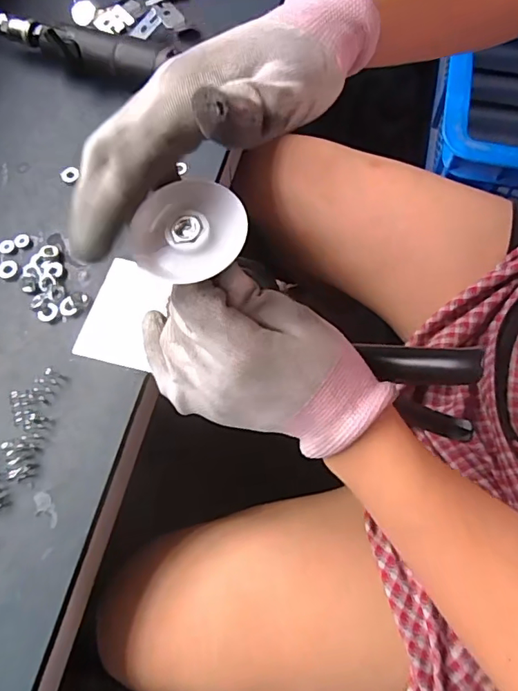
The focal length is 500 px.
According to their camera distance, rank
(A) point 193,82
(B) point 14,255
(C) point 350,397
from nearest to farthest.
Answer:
(A) point 193,82 → (C) point 350,397 → (B) point 14,255

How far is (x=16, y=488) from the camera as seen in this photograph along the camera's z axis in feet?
1.11

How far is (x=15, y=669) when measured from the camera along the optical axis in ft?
1.01

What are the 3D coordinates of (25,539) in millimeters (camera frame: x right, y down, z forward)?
(-137, 110, 328)

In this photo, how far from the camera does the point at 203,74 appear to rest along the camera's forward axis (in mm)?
186

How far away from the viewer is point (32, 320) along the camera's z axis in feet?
1.20

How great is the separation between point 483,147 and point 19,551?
0.49 metres

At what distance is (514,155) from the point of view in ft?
1.48

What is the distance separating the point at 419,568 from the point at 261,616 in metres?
0.12

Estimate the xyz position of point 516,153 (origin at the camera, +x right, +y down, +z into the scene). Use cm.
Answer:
(25.4, -18.9, 45.2)

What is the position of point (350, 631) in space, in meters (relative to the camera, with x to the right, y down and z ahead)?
(0.060, 0.176, 0.348)

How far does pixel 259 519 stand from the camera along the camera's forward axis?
40.8 centimetres

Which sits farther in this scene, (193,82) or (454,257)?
(454,257)

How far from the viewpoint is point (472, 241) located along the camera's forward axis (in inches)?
17.38

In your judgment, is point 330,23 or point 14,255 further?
point 14,255

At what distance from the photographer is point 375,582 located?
1.195ft

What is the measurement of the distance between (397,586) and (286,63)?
33.4cm

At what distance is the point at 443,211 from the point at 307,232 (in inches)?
5.16

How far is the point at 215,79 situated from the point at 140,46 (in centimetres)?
26.8

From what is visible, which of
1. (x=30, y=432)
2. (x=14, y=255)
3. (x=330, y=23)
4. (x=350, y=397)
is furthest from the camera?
(x=14, y=255)

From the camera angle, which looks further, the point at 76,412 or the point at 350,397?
the point at 76,412

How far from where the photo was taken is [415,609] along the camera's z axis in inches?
14.07

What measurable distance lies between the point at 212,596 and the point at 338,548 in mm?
89
